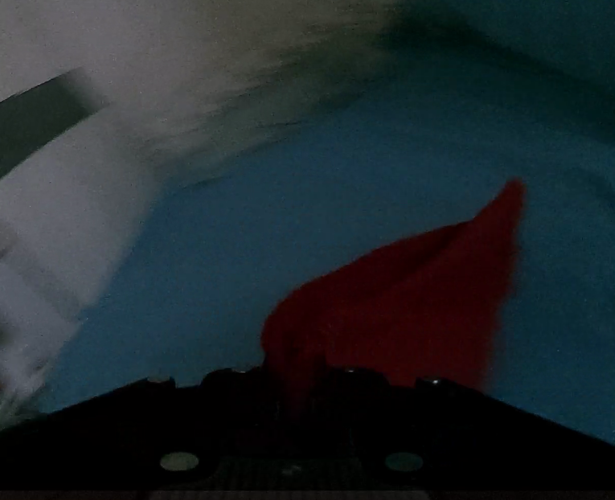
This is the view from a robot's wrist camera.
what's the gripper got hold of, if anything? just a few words a piece of red cloth
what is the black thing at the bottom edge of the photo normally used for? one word gripping
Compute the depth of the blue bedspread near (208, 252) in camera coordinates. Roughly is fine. 66 centimetres from the camera.
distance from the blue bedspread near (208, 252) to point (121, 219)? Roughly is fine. Somewhere around 105 centimetres.
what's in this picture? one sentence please a dim, blurry view from a dark gripper with a piece of red fabric in front of it, above a blue surface with whitish areas off to the left.
